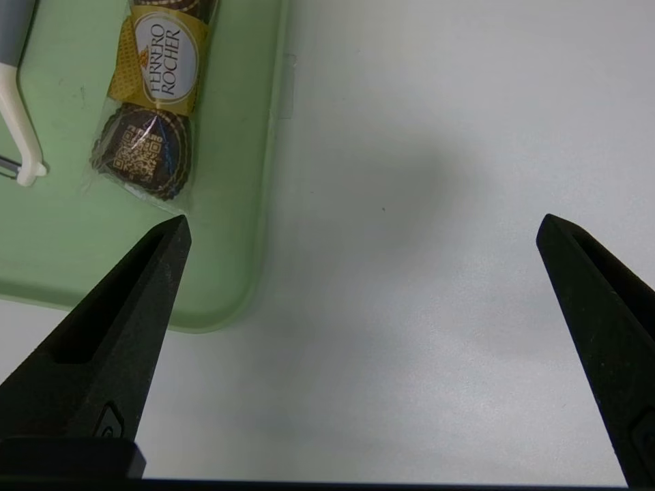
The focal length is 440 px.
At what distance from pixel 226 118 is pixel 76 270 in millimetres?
118

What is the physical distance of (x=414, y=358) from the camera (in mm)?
222

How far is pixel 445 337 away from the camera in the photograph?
8.62 inches

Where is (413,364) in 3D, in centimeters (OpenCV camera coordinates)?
(4.3, 6.0, 22.2)

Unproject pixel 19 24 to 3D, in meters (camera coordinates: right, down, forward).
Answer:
(-0.157, -0.113, 0.223)

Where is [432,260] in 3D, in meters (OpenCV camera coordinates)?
(0.051, 0.008, 0.216)

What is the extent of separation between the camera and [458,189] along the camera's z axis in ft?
0.69

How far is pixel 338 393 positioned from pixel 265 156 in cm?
12.7

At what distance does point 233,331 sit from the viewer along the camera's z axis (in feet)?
0.77

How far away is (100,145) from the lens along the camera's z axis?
20.0 centimetres

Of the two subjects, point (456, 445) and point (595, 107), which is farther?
point (456, 445)

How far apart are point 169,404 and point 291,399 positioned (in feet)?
0.23

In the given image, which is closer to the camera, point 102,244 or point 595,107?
point 595,107

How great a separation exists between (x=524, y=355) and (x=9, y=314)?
28.1 centimetres

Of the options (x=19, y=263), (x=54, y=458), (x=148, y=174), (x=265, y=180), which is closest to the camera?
(x=54, y=458)

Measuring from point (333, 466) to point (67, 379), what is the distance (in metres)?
0.20

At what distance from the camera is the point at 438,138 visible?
0.21 m

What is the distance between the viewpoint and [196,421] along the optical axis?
24.2cm

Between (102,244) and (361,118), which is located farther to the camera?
(102,244)

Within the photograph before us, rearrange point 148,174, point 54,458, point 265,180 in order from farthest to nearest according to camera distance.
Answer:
point 265,180, point 148,174, point 54,458

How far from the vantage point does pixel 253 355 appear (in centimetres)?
23.4

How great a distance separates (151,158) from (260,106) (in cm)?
5.9

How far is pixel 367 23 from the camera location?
0.690 ft
